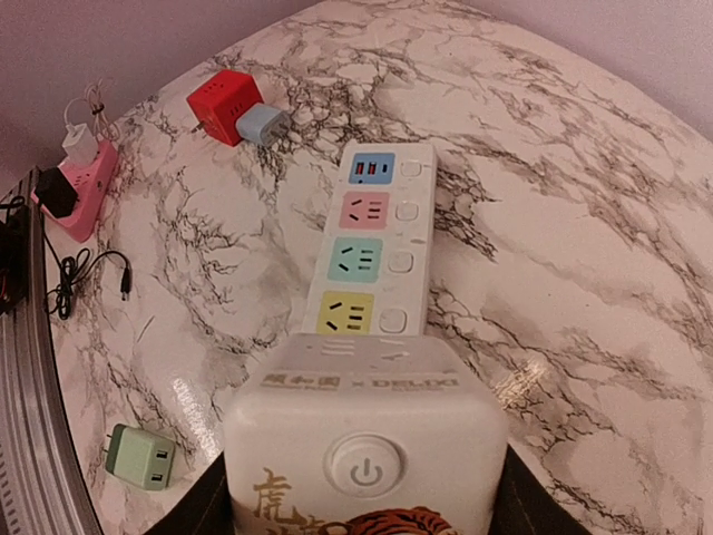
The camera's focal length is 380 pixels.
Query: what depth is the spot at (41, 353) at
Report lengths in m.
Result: approximately 0.316 metres
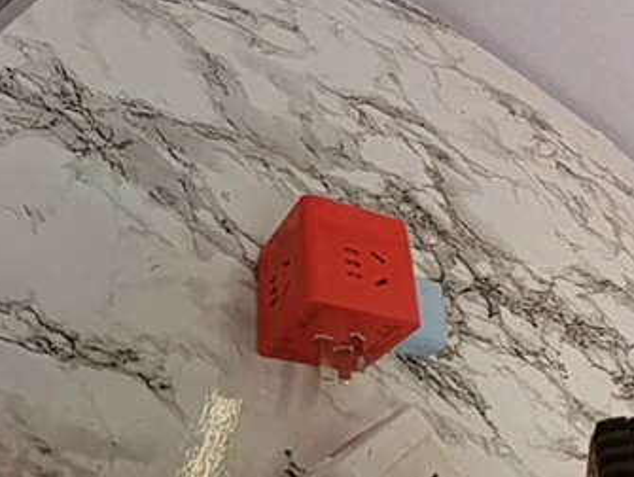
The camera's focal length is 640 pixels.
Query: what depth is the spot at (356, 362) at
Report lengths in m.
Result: approximately 0.313 metres
